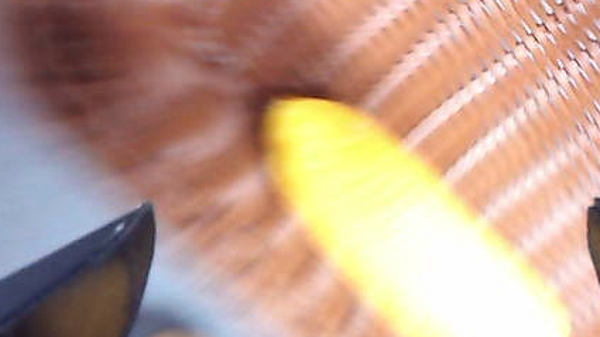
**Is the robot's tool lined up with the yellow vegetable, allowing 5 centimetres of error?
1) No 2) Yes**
1) No

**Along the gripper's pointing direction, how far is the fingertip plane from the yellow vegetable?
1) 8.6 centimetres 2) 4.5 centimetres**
1) 8.6 centimetres

